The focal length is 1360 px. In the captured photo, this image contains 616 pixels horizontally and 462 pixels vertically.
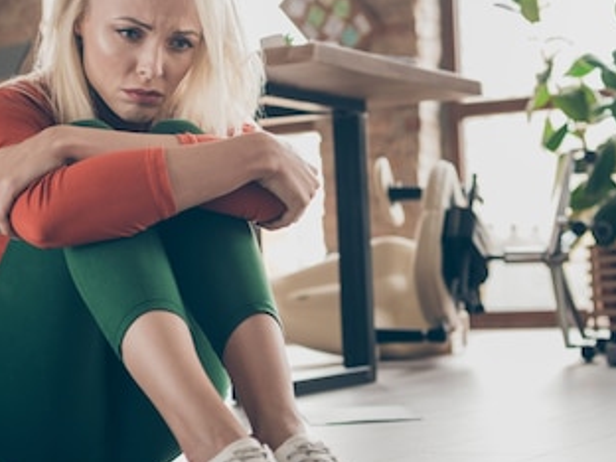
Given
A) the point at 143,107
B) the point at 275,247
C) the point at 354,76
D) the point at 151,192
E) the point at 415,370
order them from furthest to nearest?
the point at 275,247
the point at 415,370
the point at 354,76
the point at 143,107
the point at 151,192

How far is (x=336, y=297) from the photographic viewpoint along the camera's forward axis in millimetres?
4381

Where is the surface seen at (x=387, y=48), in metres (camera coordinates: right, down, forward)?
(0.33, -0.76, 5.62)

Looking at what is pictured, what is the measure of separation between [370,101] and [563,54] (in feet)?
7.60

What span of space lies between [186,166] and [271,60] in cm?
146

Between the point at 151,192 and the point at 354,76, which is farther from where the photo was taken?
the point at 354,76

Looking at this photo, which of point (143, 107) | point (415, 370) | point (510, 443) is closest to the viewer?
point (143, 107)

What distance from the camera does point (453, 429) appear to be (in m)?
2.43

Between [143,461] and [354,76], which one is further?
[354,76]

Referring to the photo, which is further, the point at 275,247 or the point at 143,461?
the point at 275,247

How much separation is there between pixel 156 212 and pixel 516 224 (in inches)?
171

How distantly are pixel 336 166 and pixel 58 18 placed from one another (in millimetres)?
1733

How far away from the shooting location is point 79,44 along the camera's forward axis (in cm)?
181

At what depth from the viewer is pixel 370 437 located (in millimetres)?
2357

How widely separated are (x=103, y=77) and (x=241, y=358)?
0.46 metres

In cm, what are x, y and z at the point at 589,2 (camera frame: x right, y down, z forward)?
(117, -95, 563)

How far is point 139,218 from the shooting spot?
4.84 ft

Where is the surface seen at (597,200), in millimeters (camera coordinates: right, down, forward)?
(917, -97, 4274)

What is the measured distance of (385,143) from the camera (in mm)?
5576

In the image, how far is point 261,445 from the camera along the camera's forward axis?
1.43 m

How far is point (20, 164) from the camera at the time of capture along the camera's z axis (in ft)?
5.21

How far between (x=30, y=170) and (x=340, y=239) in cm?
194

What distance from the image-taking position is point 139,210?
1.47 meters
